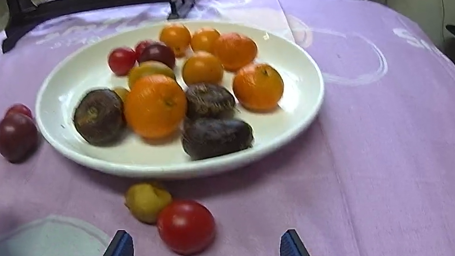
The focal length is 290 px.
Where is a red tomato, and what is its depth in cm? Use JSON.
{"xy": [186, 224], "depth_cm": 14.8}
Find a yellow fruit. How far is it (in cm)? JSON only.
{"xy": [152, 68], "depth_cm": 23.2}
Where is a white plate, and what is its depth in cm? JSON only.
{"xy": [83, 72], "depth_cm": 28.5}
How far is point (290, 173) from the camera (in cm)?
19.8
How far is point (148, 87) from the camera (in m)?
0.197
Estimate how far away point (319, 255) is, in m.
0.153
